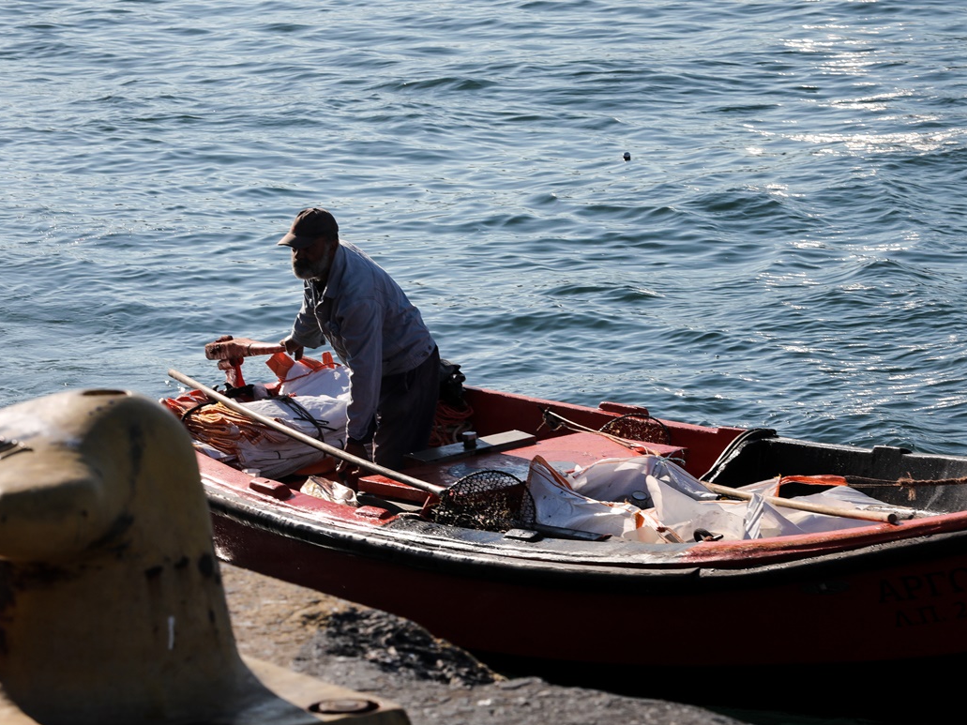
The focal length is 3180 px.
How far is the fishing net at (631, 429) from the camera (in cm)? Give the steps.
Endpoints: (600, 427), (671, 437)
True span ≈ 37.9 cm
Apparent span = √((671 − 600)² + (437 − 427)²) = 72 px
Depth = focal length × true span / apparent span = 3180 × 37.9 / 72 = 1673.9 cm
